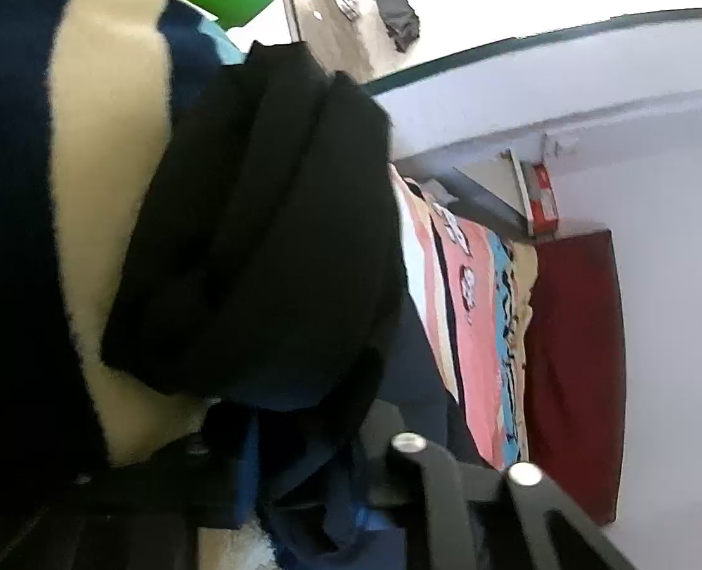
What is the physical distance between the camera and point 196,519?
0.195 feet

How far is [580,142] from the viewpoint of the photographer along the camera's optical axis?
1.120m

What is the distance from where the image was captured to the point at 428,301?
33.8cm

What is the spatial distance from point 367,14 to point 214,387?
99.44 inches

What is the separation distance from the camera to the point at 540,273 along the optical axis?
148.6 centimetres

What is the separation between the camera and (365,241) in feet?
0.249

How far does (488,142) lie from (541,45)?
14.73 inches

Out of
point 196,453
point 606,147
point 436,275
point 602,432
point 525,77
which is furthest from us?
point 602,432

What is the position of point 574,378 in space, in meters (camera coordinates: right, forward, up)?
(0.974, 1.448, -0.404)

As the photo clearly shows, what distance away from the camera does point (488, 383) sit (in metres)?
0.680

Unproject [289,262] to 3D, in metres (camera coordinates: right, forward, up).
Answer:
(-0.011, 0.068, 0.004)

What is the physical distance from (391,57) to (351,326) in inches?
90.98

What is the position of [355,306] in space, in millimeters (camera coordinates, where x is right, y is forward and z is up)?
(1, 75, -4)

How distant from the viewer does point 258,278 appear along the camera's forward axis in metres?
0.066

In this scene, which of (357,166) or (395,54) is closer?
(357,166)

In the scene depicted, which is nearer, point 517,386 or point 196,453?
point 196,453

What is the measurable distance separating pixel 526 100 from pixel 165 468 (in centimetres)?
121.2

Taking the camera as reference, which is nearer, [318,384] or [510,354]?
[318,384]

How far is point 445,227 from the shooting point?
0.508m

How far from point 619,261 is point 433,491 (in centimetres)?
186.2

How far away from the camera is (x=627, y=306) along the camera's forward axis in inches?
57.34

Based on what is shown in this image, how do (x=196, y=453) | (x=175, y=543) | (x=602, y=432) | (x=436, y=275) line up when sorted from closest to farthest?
(x=175, y=543) → (x=196, y=453) → (x=436, y=275) → (x=602, y=432)

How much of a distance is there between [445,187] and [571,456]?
1319 mm
